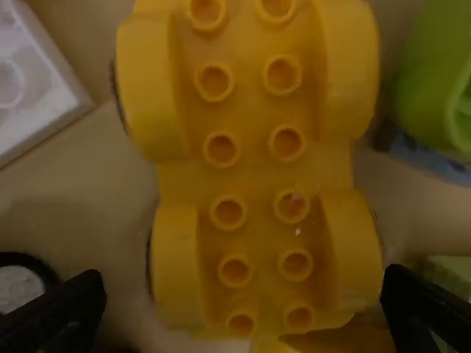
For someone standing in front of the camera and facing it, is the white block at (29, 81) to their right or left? right
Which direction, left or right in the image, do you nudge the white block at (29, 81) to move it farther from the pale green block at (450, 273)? left
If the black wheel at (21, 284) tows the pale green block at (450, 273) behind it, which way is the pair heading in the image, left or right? left
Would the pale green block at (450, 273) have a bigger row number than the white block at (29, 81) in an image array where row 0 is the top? yes
